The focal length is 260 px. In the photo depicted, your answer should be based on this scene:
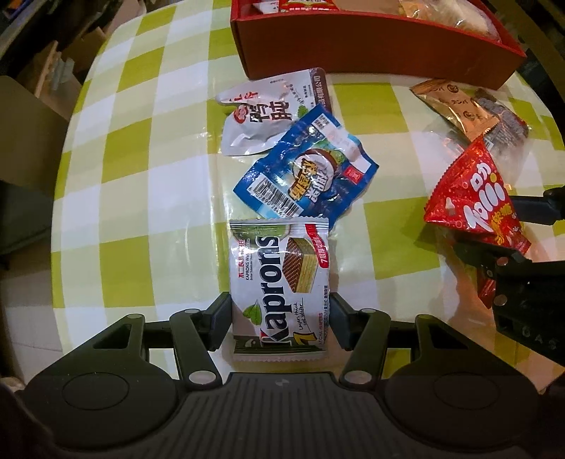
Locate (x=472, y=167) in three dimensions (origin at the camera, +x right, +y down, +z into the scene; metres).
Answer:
(0.124, -0.047, 0.135)

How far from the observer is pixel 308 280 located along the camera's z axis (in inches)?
5.64

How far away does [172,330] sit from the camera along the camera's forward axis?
8.5cm

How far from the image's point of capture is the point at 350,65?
0.615 ft

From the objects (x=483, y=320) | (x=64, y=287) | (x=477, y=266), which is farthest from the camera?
(x=64, y=287)

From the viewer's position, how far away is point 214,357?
0.569ft

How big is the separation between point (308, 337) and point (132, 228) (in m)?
0.16

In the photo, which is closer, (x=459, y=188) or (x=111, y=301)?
(x=459, y=188)

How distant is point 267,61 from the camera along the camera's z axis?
0.18 meters

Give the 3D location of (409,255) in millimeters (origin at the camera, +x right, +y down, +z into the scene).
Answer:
(93, 12, 176)

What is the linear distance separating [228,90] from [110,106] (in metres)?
0.15

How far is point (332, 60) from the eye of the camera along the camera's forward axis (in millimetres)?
183

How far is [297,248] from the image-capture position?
14.6cm

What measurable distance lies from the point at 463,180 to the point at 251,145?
0.503 feet

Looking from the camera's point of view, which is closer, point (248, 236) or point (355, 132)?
point (248, 236)

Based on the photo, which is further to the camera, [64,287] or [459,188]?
[64,287]

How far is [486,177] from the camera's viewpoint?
134 millimetres

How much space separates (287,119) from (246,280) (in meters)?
0.12

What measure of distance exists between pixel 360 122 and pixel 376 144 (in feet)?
0.08

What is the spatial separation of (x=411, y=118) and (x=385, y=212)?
92 millimetres

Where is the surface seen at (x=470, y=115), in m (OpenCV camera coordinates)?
(0.164, -0.107, 0.167)

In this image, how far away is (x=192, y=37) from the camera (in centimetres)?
21.8

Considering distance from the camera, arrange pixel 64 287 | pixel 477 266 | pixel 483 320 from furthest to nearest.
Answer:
pixel 64 287 → pixel 483 320 → pixel 477 266
